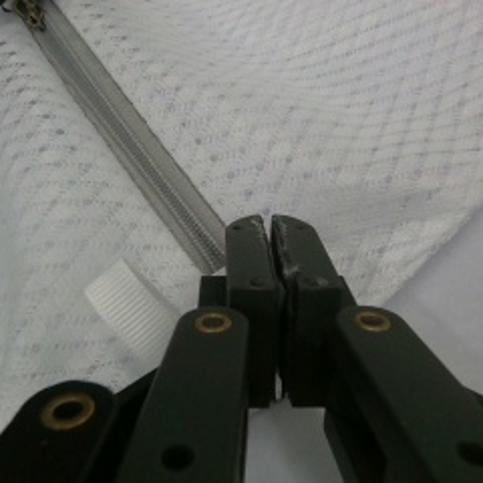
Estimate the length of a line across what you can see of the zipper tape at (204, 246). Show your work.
Actual span ≈ 1.3 cm
Edges: (107, 143), (141, 118)
Span in the image = √((141 - 107)² + (143 - 118)²) = 42 px
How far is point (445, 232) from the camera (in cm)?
11.2
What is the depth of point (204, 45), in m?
0.158
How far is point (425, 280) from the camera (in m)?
0.110
